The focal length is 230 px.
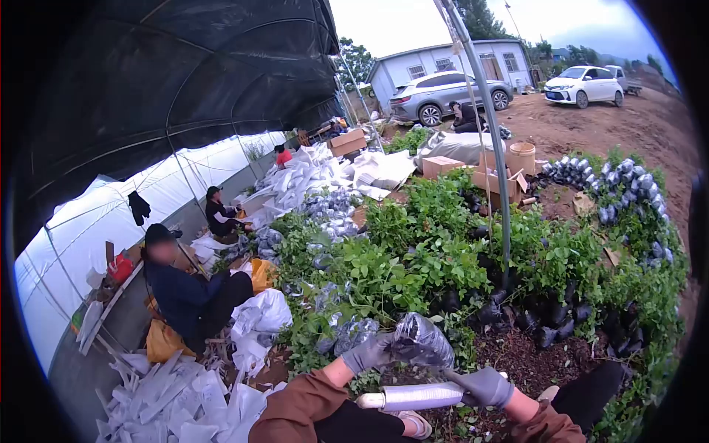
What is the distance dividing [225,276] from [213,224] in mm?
2140

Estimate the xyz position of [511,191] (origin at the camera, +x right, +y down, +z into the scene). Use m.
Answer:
(1.221, -0.300, 1.523)

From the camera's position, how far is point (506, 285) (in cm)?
85.6

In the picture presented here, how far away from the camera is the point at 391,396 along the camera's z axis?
0.974ft

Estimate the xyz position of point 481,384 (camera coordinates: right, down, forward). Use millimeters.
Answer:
(215, 278, 291)

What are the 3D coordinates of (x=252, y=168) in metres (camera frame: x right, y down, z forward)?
(-2.681, -1.483, 5.040)

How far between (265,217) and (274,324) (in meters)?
1.898

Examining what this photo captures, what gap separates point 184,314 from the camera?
83.4 centimetres

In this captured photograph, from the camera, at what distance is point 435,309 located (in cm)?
101.3

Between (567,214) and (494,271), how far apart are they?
121.9 cm

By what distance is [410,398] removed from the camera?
29.3 centimetres

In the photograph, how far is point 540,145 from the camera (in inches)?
80.39

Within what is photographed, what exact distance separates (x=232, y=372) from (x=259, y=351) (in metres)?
0.221

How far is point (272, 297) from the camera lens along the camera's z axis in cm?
121.3

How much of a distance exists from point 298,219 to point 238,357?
1290 mm

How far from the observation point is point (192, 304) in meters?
0.848

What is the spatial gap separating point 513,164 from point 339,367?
2091mm

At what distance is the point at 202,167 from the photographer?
3.446 m
